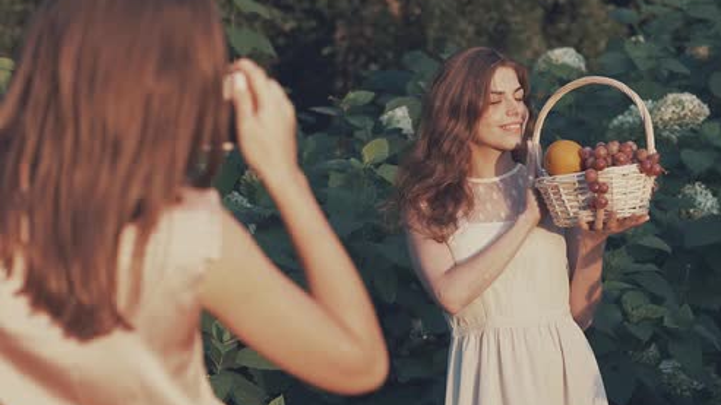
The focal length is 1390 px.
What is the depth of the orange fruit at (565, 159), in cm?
362.1
